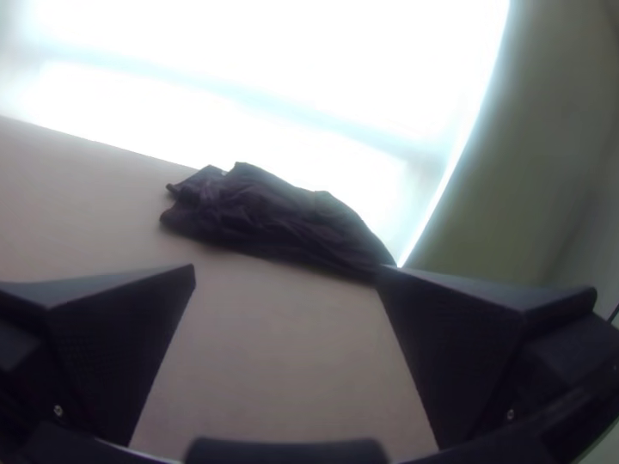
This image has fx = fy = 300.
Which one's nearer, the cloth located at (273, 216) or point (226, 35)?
The cloth located at (273, 216), I think.
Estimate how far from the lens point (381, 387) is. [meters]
Its depth is about 0.241 m.
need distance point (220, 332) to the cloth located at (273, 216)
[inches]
Estimated: 7.9 in.
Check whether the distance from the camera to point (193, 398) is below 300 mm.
yes
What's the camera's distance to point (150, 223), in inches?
Close to 12.6 in.
